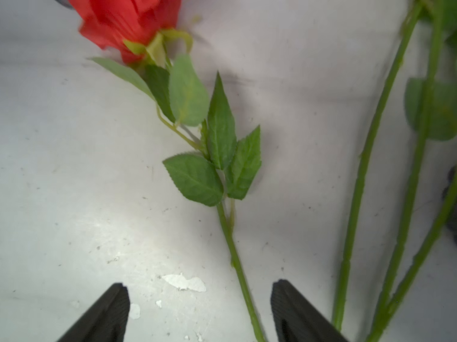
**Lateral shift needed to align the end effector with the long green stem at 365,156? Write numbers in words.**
Right one hundred twenty-six millimetres.

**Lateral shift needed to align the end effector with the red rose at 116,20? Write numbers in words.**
Left fifty-two millimetres.

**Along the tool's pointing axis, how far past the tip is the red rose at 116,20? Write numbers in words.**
Eighty-nine millimetres.

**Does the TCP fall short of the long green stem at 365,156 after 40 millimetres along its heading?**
Yes.

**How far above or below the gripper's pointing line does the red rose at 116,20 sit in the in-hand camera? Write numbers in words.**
Up one hundred thirteen millimetres.

